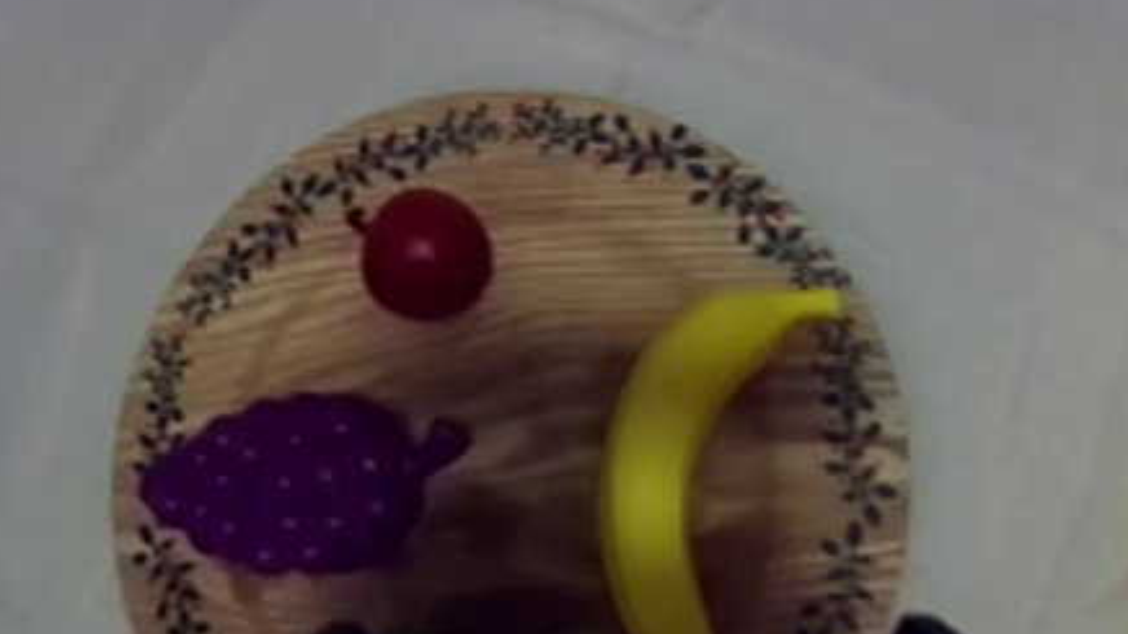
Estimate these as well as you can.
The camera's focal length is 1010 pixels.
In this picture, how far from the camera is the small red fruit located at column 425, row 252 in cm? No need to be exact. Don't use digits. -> thirty-three centimetres
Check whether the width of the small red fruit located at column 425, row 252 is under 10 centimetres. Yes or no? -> yes
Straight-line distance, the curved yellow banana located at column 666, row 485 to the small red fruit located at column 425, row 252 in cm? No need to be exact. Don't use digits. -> eleven centimetres
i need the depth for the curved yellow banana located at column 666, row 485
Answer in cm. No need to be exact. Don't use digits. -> thirty-three centimetres
